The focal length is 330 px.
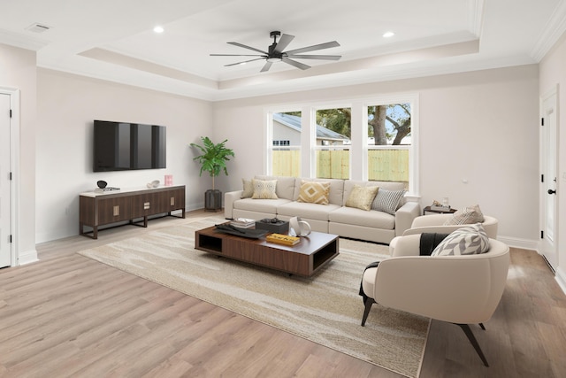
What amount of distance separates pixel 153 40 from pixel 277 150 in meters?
3.24

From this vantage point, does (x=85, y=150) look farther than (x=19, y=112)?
Yes

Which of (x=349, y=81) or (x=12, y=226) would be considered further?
(x=349, y=81)

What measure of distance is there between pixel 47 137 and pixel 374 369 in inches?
212

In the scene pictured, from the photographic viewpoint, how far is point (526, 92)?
15.1ft

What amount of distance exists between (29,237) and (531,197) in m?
6.65

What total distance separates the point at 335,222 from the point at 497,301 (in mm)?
3094

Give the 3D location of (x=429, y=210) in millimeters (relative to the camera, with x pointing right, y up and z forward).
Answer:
(2131, -309, 4773)

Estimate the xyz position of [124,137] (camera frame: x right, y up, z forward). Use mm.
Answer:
(-2833, 915, 5852)

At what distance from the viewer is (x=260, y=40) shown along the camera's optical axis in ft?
15.7

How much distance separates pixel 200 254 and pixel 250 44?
3.19 m

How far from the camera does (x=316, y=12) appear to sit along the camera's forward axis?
152 inches

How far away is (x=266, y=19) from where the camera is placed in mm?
4070

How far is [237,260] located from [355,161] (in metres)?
3.16

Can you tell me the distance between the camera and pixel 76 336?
2.40 metres

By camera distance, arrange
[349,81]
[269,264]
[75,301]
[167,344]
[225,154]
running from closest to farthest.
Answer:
[167,344] → [75,301] → [269,264] → [349,81] → [225,154]

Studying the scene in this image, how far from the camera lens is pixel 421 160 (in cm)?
545

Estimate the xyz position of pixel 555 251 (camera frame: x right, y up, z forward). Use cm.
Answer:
(305, -70, 367)

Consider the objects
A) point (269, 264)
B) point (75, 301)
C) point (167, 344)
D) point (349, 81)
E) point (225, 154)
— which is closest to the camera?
point (167, 344)

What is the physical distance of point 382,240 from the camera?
478cm

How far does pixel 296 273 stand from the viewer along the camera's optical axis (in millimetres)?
3387

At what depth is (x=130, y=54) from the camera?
5.34 meters

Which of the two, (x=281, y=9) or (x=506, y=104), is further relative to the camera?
(x=506, y=104)
